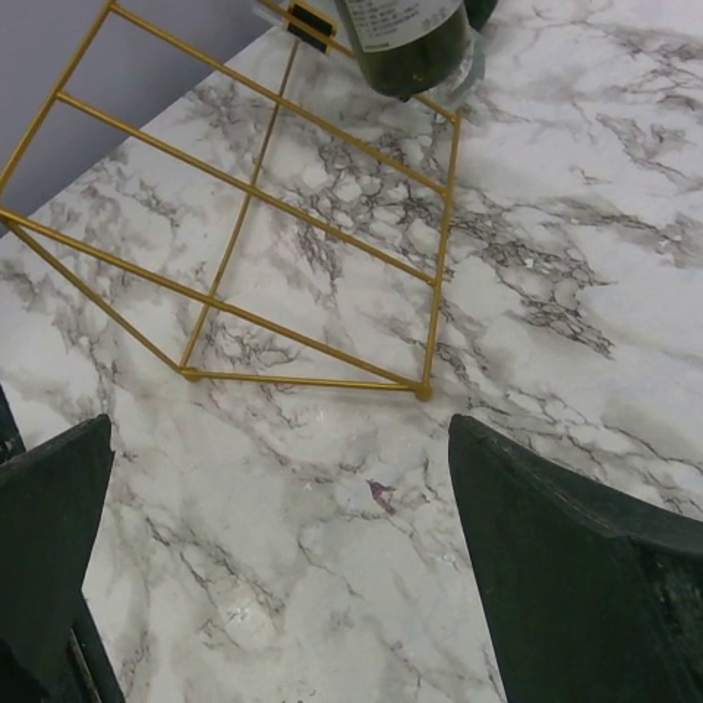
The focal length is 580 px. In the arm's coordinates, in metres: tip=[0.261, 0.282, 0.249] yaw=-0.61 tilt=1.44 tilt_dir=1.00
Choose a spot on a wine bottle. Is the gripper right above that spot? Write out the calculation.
Wine bottle: pixel (407, 43)
Spot straight below the gripper: (415, 591)
Offset right in the image ~ 0.052 m
Offset up in the image ~ 0.275 m
Image right, in the arm's axes = (cos(yaw), sin(yaw)) = (cos(-0.61), sin(-0.61)) = (0.820, -0.573)
Image up, in the arm's axes = (-sin(yaw), cos(yaw)) = (0.573, 0.820)
Move = offset right * image right + offset up * image up = 0.052 * (0.820, -0.573) + 0.275 * (0.573, 0.820) = (0.200, 0.196) m
New position = tip + move = (0.261, 0.282) + (0.200, 0.196) = (0.461, 0.478) m
Distance to move = sqrt(0.200**2 + 0.196**2) = 0.280 m
Lined up (within 0.02 m)? 0.280 >= 0.02, so no
